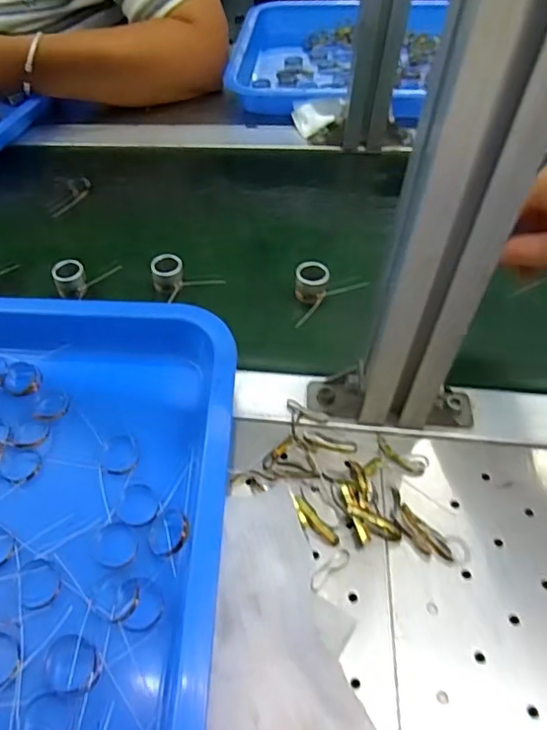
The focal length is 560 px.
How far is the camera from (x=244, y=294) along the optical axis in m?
0.450

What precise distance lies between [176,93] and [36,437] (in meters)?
0.475

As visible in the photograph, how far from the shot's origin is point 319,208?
1.711 ft

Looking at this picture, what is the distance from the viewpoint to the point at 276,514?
12.70 inches

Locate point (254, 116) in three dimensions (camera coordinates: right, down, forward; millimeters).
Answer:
(-26, -284, 625)

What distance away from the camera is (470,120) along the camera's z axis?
21.5cm

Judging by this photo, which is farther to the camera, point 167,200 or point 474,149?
point 167,200

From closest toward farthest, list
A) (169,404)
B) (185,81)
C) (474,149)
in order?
(474,149)
(169,404)
(185,81)

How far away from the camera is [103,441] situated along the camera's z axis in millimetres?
349

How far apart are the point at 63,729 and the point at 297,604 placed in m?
0.127

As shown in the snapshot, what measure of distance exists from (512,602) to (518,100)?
245mm

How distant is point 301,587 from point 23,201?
1.469 ft

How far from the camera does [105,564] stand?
30.4 centimetres

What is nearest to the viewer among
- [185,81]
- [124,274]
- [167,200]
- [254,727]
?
[254,727]

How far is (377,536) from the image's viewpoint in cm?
33.2

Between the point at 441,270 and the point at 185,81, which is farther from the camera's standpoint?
the point at 185,81

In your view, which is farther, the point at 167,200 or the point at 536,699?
the point at 167,200

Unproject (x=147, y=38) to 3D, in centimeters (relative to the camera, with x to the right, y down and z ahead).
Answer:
(-14.2, -36.4, 58.9)

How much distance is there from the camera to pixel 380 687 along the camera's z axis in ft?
0.942

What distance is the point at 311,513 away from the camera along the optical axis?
1.083 ft

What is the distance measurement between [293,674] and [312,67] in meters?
0.669

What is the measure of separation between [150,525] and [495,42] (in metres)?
0.277

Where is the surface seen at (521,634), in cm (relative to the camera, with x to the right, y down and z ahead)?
(12.0, 13.4, 30.9)
